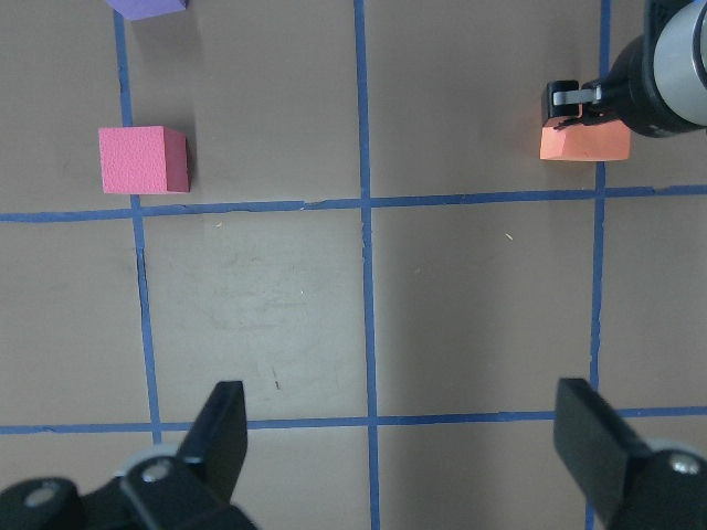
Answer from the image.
Q1. Which side is the pinkish-red block near column 144, row 159 on compared to the orange block near column 602, row 142 in the image, right or left? Format: JSON
A1. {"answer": "left"}

Q2. After a forward step of 0.2 m, would the gripper's fingertips sit beyond the pinkish-red block near column 144, row 159? Format: JSON
A2. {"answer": false}

